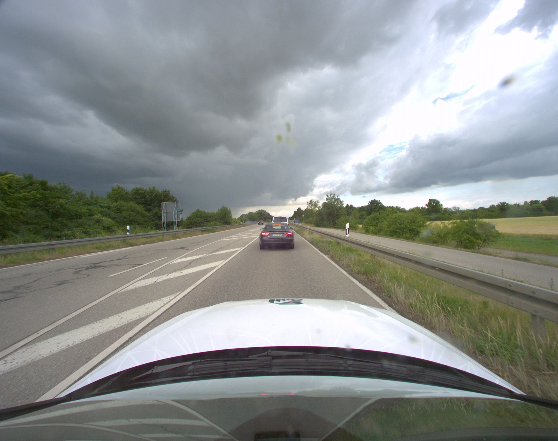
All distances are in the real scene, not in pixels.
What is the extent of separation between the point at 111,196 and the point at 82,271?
1259 inches

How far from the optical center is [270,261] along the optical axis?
764 centimetres

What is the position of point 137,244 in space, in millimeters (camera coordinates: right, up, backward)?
(-9505, -1622, -13595)

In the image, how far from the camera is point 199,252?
33.6 ft

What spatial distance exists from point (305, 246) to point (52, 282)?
960 cm

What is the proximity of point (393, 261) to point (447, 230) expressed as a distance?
378 inches

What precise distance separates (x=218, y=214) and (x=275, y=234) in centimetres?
4069

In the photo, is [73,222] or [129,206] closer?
[73,222]

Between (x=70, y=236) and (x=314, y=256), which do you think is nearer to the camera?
(x=314, y=256)

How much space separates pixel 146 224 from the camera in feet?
100

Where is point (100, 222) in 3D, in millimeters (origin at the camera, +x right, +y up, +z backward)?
(-18997, -282, -21749)

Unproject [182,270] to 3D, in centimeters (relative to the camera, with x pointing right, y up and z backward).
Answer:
(-314, -157, -650)

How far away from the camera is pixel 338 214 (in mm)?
38330

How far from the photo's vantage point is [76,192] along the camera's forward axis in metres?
24.6

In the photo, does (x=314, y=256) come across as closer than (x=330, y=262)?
No

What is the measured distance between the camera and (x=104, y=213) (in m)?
23.7

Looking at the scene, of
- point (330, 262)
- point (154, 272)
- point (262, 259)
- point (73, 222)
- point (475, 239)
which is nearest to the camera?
point (154, 272)

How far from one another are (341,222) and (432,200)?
224 feet

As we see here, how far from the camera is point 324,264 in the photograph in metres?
7.07

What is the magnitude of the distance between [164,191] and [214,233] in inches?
694

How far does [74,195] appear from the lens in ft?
79.9

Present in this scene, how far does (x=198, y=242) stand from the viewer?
48.7ft

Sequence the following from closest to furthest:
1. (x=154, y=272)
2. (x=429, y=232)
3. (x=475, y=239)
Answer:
1. (x=154, y=272)
2. (x=475, y=239)
3. (x=429, y=232)
